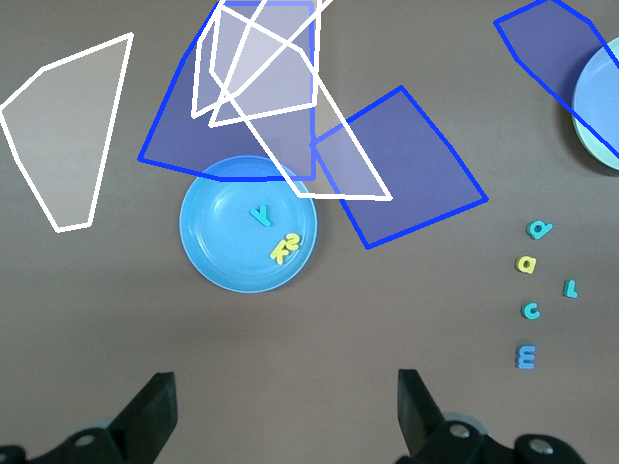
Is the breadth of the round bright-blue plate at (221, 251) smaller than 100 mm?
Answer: no
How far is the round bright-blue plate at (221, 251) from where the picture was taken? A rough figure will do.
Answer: The round bright-blue plate at (221, 251) has a depth from the camera of 561 mm.
